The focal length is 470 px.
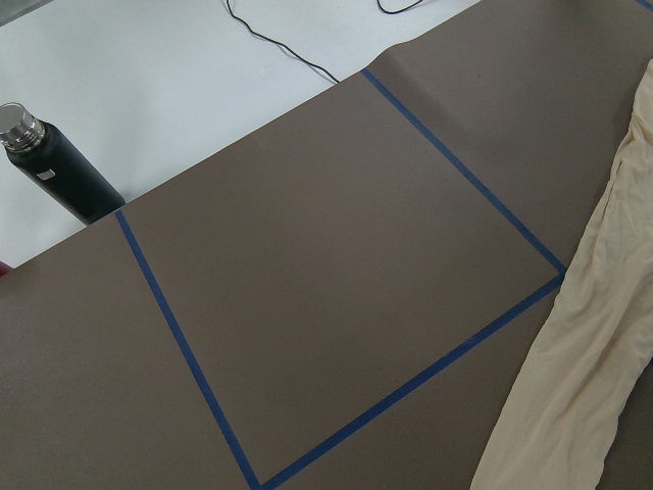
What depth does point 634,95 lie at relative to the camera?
2.044ft

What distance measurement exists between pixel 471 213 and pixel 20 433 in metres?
0.570

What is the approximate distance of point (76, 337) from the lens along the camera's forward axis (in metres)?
0.561

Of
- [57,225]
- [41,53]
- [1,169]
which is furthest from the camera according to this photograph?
[41,53]

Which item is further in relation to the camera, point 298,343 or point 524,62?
point 524,62

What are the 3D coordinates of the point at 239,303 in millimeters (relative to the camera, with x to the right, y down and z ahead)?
(-103, 66, 557)

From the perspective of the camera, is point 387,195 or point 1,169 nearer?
point 387,195

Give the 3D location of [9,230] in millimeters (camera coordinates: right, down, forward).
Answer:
(-518, -29, 772)

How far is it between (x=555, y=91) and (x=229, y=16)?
63.2cm

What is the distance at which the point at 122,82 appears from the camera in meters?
0.889

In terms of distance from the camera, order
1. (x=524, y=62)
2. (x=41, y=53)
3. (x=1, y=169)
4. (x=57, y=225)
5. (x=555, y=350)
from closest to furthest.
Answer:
(x=555, y=350)
(x=524, y=62)
(x=57, y=225)
(x=1, y=169)
(x=41, y=53)

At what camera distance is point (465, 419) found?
475 millimetres

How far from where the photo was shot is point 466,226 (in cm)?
56.7

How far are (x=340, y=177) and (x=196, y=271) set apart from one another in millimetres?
217

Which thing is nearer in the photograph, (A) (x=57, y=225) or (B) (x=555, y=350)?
(B) (x=555, y=350)

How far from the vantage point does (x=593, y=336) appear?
0.489 m

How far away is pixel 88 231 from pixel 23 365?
0.180 meters

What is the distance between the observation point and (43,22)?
993mm

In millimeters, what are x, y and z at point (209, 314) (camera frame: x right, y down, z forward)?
(-137, 78, 555)

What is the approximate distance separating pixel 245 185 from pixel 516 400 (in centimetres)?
41.0

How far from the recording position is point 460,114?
2.097 feet

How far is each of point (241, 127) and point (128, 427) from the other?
503mm

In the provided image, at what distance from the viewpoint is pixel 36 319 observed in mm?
577
